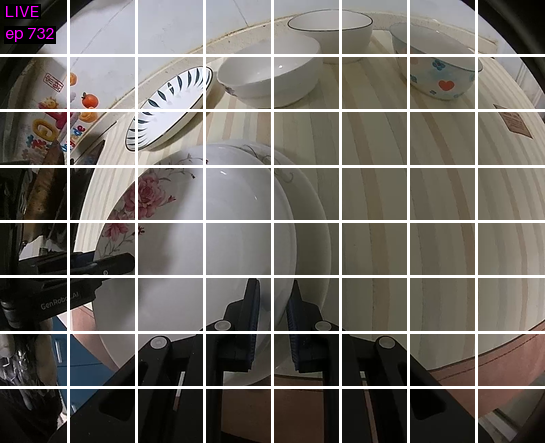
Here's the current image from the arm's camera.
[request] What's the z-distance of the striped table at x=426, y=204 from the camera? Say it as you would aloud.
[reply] One hundred forty-eight millimetres.
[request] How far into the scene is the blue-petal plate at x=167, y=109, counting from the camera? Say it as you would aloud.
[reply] Three hundred six millimetres.
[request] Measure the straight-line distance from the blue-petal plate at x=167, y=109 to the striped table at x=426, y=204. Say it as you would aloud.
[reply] Four hundred fifteen millimetres.
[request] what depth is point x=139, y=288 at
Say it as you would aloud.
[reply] One hundred sixty-eight millimetres.
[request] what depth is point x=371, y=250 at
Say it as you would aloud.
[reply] One hundred fifty-six millimetres.
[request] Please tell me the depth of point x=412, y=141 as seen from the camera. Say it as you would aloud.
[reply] One hundred sixty-three millimetres.
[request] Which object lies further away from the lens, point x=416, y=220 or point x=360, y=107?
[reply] Point x=360, y=107.
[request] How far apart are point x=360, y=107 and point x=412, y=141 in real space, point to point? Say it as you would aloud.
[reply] Sixty-nine millimetres.
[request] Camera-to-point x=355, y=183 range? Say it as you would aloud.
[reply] One hundred seventy-three millimetres.
